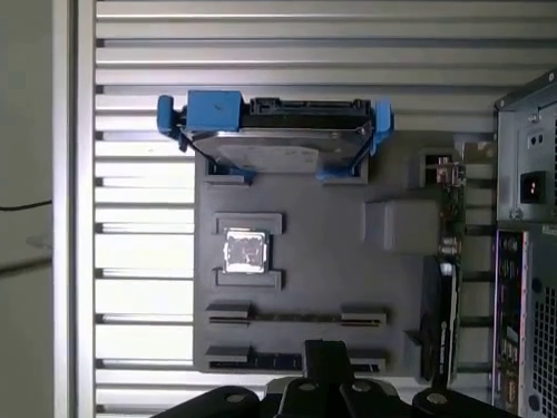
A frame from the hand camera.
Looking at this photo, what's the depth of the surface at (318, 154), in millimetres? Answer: 272 mm.
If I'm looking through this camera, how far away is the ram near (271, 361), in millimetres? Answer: 358 mm.
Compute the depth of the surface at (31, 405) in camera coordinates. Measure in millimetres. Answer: 1182 mm.
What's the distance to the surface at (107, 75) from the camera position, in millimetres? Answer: 382 mm.
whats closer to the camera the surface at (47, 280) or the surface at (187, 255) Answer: The surface at (187, 255).
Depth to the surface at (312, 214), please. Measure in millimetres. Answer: 365 mm.
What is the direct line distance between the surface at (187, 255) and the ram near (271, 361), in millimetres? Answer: 112 mm.
